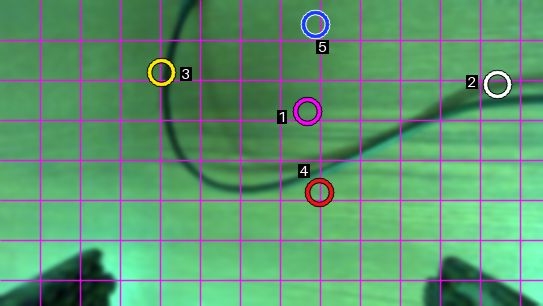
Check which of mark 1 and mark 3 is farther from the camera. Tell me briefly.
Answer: Mark 3.
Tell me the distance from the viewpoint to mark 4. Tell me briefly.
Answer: About 218 mm.
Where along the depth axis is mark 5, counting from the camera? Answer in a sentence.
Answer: It's roughly 219 mm from the lens.
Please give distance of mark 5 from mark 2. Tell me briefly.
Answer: About 104 mm.
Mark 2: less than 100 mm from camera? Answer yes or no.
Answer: no
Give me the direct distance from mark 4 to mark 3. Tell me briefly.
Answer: Roughly 137 mm in a straight line.
